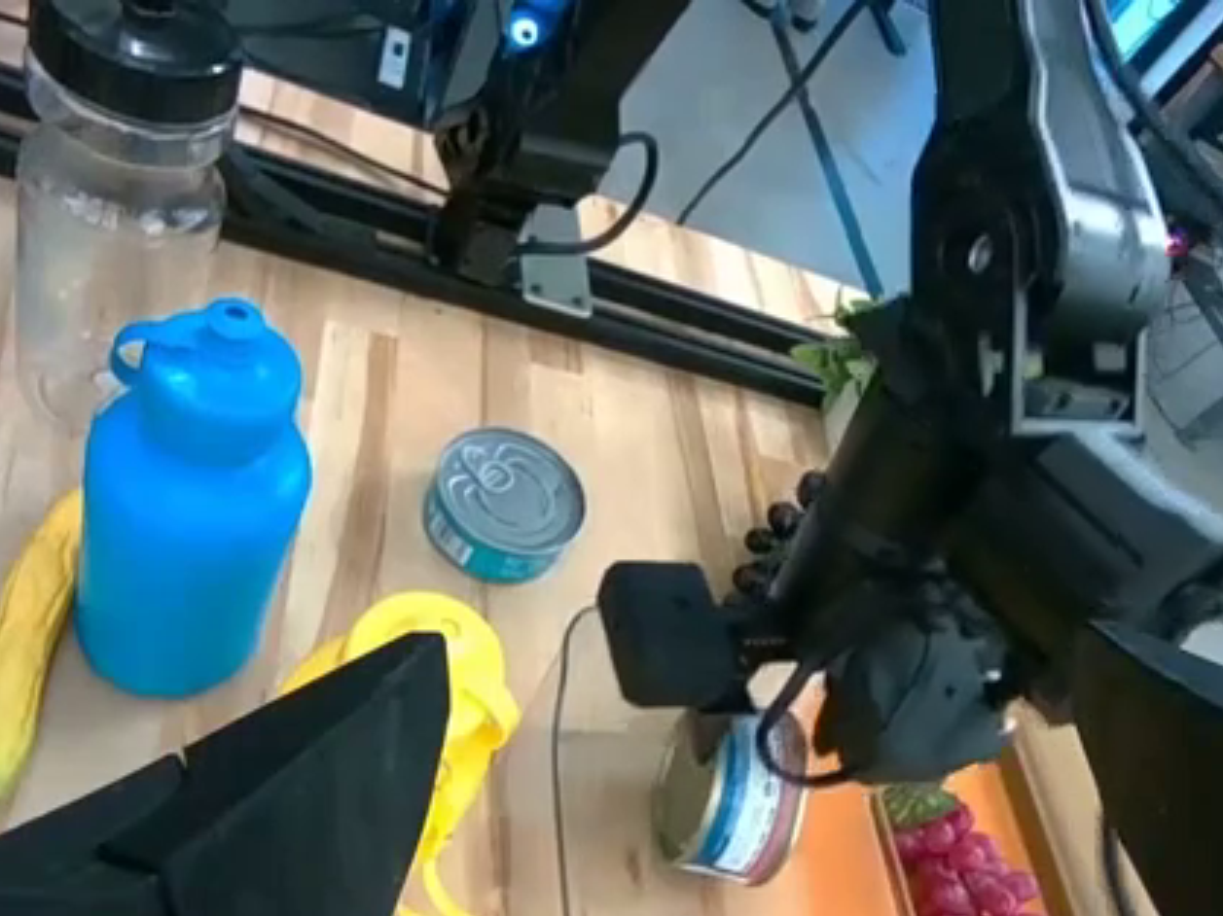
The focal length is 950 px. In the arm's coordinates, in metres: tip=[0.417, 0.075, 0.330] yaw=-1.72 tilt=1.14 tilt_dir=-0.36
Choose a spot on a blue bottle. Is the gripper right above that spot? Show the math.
Blue bottle: pixel (194, 476)
Going straight down, the gripper lands: below the image
Error right in the image ≈ -0.106 m
Error up in the image ≈ 0.159 m
Image right, in the arm's axes = (cos(yaw), sin(yaw)) = (cos(-1.72), sin(-1.72)) = (-0.149, -0.989)
Image up, in the arm's axes = (-sin(yaw), cos(yaw)) = (0.989, -0.149)
Move = error right × image right + error up × image up = -0.106 × (-0.149, -0.989) + 0.159 × (0.989, -0.149) = (0.173, 0.081) m
New position = tip + move = (0.417, 0.075) + (0.173, 0.081) = (0.590, 0.156) m
Length of the move = √(0.173² + 0.081²) = 0.191 m
Lined up (within 0.02 m)? 0.191 ≥ 0.02, so no
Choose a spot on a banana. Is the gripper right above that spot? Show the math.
Banana: pixel (39, 587)
Going straight down, the gripper lands: below the image
Error right in the image ≈ -0.160 m
Error up in the image ≈ 0.168 m
Image right, in the arm's axes = (cos(yaw), sin(yaw)) = (cos(-1.72), sin(-1.72)) = (-0.149, -0.989)
Image up, in the arm's axes = (-sin(yaw), cos(yaw)) = (0.989, -0.149)
Move = error right × image right + error up × image up = -0.160 × (-0.149, -0.989) + 0.168 × (0.989, -0.149) = (0.190, 0.133) m
New position = tip + move = (0.417, 0.075) + (0.190, 0.133) = (0.607, 0.208) m
Length of the move = √(0.190² + 0.133²) = 0.232 m
Lined up (within 0.02 m)? 0.232 ≥ 0.02, so no
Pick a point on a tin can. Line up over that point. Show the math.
Tin can: pixel (506, 506)
Going straight down, the gripper lands: below the image
Error right in the image ≈ 0.017 m
Error up in the image ≈ 0.291 m
Image right, in the arm's axes = (cos(yaw), sin(yaw)) = (cos(-1.72), sin(-1.72)) = (-0.149, -0.989)
Image up, in the arm's axes = (-sin(yaw), cos(yaw)) = (0.989, -0.149)
Move = error right × image right + error up × image up = 0.017 × (-0.149, -0.989) + 0.291 × (0.989, -0.149) = (0.285, -0.060) m
New position = tip + move = (0.417, 0.075) + (0.285, -0.060) = (0.702, 0.015) m
Length of the move = √(0.285² + (-0.060)²) = 0.291 m
Lined up before the move (within 0.02 m)? 0.291 ≥ 0.02, so no
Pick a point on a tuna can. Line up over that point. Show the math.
Tuna can: pixel (728, 806)
Going straight down, the gripper lands: below the image
Error right in the image ≈ 0.128 m
Error up in the image ≈ 0.123 m
Image right, in the arm's axes = (cos(yaw), sin(yaw)) = (cos(-1.72), sin(-1.72)) = (-0.149, -0.989)
Image up, in the arm's axes = (-sin(yaw), cos(yaw)) = (0.989, -0.149)
Move = error right × image right + error up × image up = 0.128 × (-0.149, -0.989) + 0.123 × (0.989, -0.149) = (0.103, -0.145) m
New position = tip + move = (0.417, 0.075) + (0.103, -0.145) = (0.520, -0.070) m
Length of the move = √(0.103² + (-0.145)²) = 0.178 m
Lined up before the move (within 0.02 m)? 0.178 ≥ 0.02, so no
